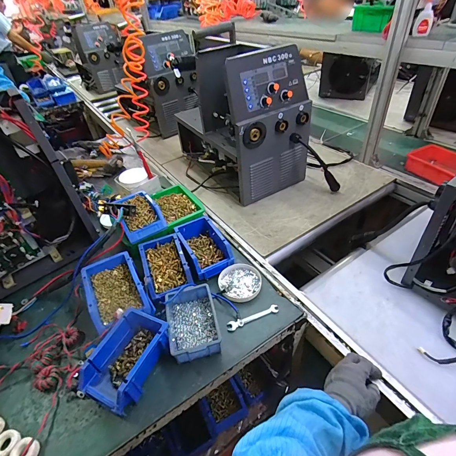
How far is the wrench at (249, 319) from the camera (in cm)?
64.6
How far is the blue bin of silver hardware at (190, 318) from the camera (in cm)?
61.0
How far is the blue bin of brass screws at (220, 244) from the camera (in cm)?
77.1
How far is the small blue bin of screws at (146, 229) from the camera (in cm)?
80.2
